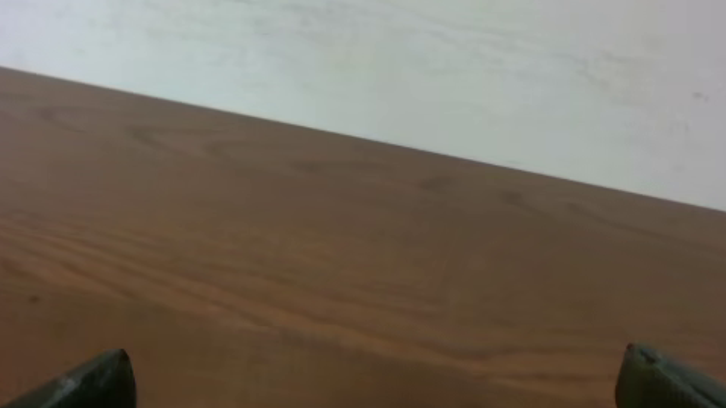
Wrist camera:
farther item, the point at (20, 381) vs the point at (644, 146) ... The point at (644, 146)
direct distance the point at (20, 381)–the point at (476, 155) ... 492 mm
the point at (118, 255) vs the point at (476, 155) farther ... The point at (476, 155)
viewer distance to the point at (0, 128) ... 508 mm
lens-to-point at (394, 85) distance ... 577 mm
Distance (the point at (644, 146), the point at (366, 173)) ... 330 mm
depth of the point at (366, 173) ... 536 mm
